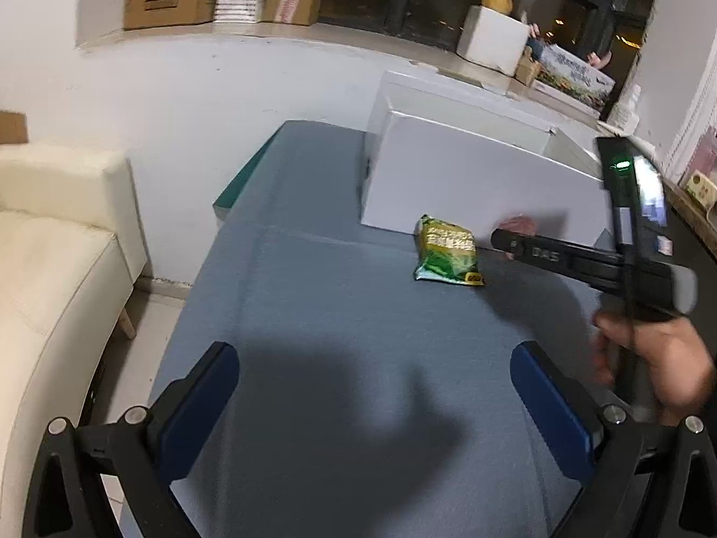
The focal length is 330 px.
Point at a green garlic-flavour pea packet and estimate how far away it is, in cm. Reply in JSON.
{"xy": [447, 248], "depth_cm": 29.5}
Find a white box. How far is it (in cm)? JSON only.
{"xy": [491, 37], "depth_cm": 76.8}
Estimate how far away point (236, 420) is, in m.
0.161
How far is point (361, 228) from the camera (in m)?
0.325
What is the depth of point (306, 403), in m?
0.182
